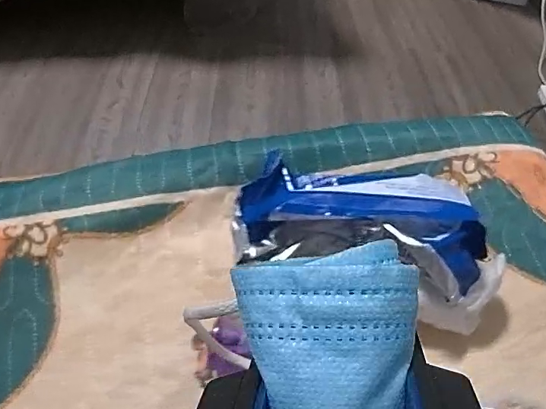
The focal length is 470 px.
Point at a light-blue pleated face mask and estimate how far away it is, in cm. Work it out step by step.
Pixel: (329, 325)
Endpoints: (264, 383), (410, 357)
Size in the image = √((410 − 264)² + (383 − 357)²) = 148 px
True size ≈ 3.2 cm
Depth = focal length × true size ÷ size in the image = 470 × 3.2 ÷ 148 = 10.2 cm
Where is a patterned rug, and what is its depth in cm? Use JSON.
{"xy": [55, 336], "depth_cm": 24.4}
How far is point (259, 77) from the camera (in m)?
0.78
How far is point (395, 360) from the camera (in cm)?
9.7
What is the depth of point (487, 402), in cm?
25.6
